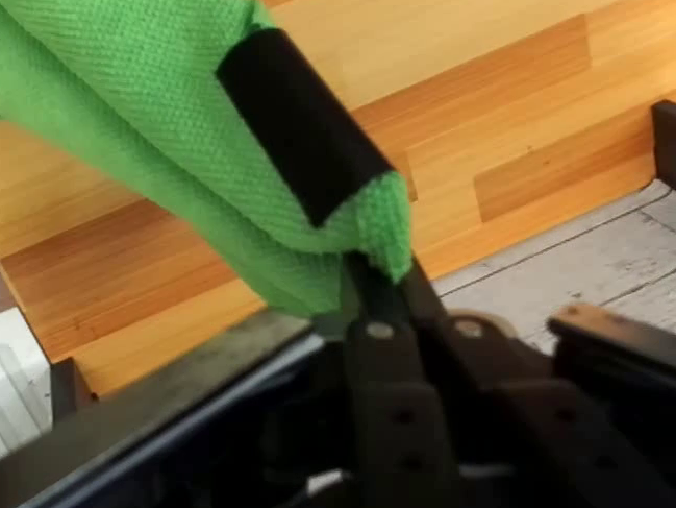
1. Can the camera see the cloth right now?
yes
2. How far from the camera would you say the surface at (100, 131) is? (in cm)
18.6 centimeters
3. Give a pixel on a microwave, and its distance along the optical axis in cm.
not in this picture
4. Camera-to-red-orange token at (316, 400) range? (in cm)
not in the image
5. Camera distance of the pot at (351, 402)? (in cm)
not in frame
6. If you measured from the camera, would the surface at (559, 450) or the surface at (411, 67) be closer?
the surface at (559, 450)
